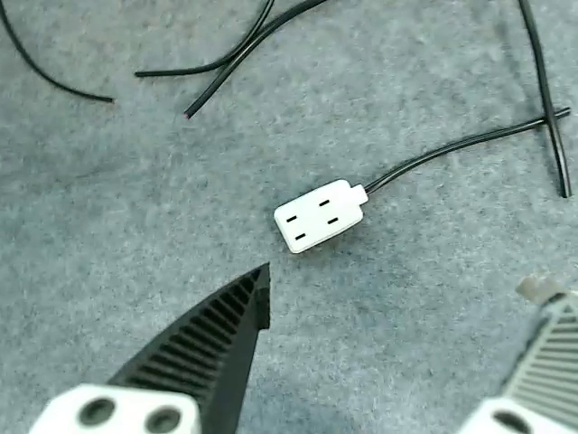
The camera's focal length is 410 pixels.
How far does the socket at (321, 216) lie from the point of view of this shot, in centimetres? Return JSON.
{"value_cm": 24.5}

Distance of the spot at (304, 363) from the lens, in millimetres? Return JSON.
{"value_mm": 270}

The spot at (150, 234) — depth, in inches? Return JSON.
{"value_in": 10.8}

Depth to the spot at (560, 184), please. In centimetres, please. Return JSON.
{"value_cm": 24.6}

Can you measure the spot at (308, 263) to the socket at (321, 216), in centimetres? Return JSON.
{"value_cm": 3.7}

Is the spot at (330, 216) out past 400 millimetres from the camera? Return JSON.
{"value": false}

